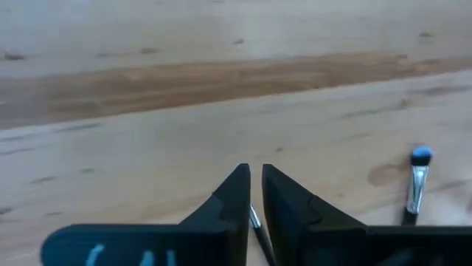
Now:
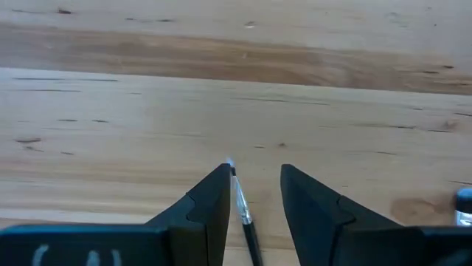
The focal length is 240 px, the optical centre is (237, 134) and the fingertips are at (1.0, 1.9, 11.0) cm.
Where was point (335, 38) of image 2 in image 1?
[314, 45]
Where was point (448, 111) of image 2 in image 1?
[404, 93]
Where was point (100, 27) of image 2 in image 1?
[67, 69]
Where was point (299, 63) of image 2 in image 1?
[285, 73]
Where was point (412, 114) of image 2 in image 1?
[378, 100]
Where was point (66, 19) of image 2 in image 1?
[19, 66]
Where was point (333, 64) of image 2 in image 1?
[314, 69]
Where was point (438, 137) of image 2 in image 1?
[398, 114]
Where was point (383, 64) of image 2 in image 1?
[355, 62]
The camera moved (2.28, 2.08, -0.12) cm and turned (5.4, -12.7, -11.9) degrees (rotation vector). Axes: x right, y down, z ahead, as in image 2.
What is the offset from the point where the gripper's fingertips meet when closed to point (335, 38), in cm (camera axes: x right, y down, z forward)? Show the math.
Match in image 1: (314, 45)
Lens distortion: small
Without the rotation = (314, 45) rotated by (-5.4, 12.7, 11.9) degrees = (391, 86)
Shift in x = 391 − 335 = 56 px
Pixels from centre = 391 − 237 = 154 px
Depth = (focal length × move right − pixels from centre × move ahead) ÷ shift = (240 × 2.28 − 154 × (-0.12)) ÷ 56 = (547.2 − (-18.48)) ÷ 56 = 565.68 ÷ 56 = 10.1 cm
Right of the camera = (x − centre x) × depth ÷ focal length = (335 − 237) × 10.1 ÷ 240 = 4.1 cm
Down from the camera = (y − centre y) × depth ÷ focal length = (38 − 134) × 10.1 ÷ 240 = -4.0 cm
Offset = (right, down, depth) − fingertips = (4.1, -4.0, 10.1) − (1.0, 1.9, 11.0) = (3.1, -5.9, -0.9) cm
Would closing now pinch that exact spot? no
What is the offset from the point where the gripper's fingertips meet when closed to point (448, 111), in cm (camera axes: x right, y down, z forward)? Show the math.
Match in image 1: (404, 93)
Lens distortion: small
Without the rotation = (404, 93) rotated by (-5.4, 12.7, 11.9) degrees = (501, 158)
Shift in x = 501 − 448 = 53 px
Pixels from centre = 501 − 237 = 264 px
Depth = (focal length × move right − pixels from centre × move ahead) ÷ shift = (240 × 2.28 − 264 × (-0.12)) ÷ 53 = (547.2 − (-31.68)) ÷ 53 = 578.88 ÷ 53 = 10.9 cm
Right of the camera = (x − centre x) × depth ÷ focal length = (448 − 237) × 10.9 ÷ 240 = 9.6 cm
Down from the camera = (y − centre y) × depth ÷ focal length = (111 − 134) × 10.9 ÷ 240 = -1.0 cm
Offset = (right, down, depth) − fingertips = (9.6, -1.0, 10.9) − (1.0, 1.9, 11.0) = (8.6, -2.9, -0.1) cm
Would closing now pinch that exact spot? no
